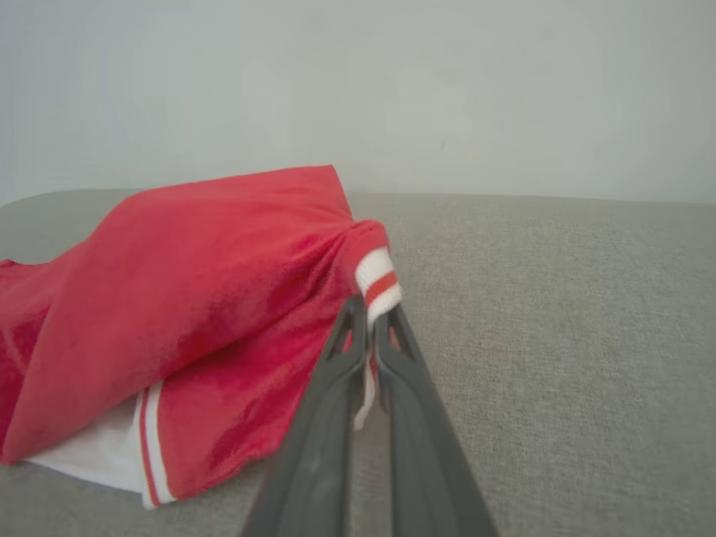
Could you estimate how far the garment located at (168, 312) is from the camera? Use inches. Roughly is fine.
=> 5in from the camera.
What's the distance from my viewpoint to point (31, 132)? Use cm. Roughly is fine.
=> Point (31, 132) sits about 65cm away.
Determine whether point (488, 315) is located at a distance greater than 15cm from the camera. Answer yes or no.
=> yes
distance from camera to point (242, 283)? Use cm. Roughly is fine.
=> Point (242, 283) sits about 12cm away.
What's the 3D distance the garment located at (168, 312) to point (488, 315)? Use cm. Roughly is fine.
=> It comes to 14cm.
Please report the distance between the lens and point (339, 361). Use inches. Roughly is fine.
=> I'd estimate 3in.
